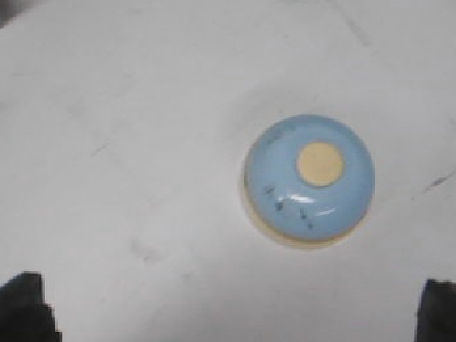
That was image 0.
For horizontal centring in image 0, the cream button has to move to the left.
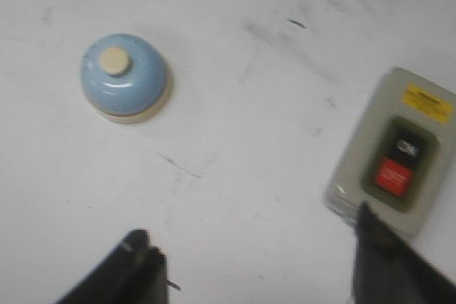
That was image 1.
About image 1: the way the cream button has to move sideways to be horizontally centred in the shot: right.
